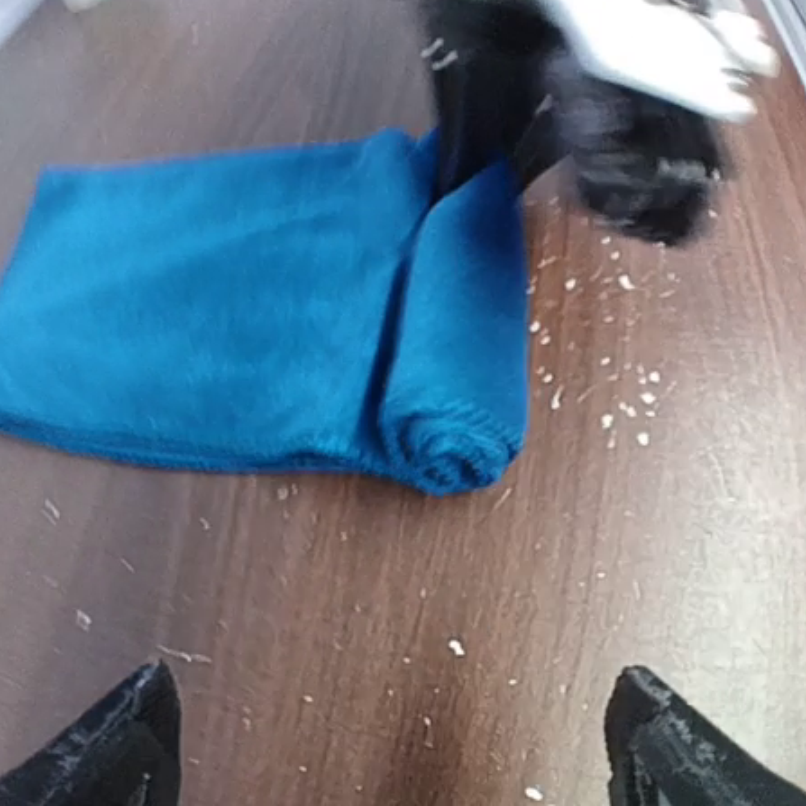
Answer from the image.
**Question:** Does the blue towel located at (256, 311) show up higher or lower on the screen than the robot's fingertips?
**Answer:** Higher.

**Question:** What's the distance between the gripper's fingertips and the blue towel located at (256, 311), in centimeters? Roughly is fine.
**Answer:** About 17cm.

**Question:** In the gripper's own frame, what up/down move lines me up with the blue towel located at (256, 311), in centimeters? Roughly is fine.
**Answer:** Up: 2cm.

